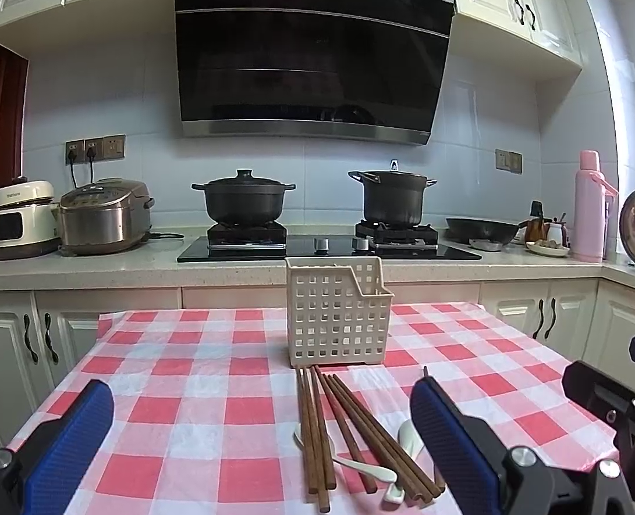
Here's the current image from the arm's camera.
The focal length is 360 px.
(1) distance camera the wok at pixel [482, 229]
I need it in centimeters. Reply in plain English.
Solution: The wok at pixel [482, 229] appears at a camera distance of 123.3 centimeters.
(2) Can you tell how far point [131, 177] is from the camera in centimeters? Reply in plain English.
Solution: Point [131, 177] is at a depth of 118.5 centimeters.
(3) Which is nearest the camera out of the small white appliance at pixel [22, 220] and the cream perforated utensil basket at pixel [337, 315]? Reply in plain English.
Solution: Between the small white appliance at pixel [22, 220] and the cream perforated utensil basket at pixel [337, 315], the lens is nearest to the cream perforated utensil basket.
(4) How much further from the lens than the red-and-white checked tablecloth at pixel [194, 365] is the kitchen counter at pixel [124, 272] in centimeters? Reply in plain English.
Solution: The kitchen counter at pixel [124, 272] sits deeper in the scene than the red-and-white checked tablecloth at pixel [194, 365], by 19.6 centimeters.
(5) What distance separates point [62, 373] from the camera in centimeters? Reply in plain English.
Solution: Seen from the camera, point [62, 373] lies at a depth of 70.0 centimeters.
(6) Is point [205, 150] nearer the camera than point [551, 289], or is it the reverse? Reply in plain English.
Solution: Point [205, 150] and point [551, 289] differ in depth, and the closer of them is point [551, 289].
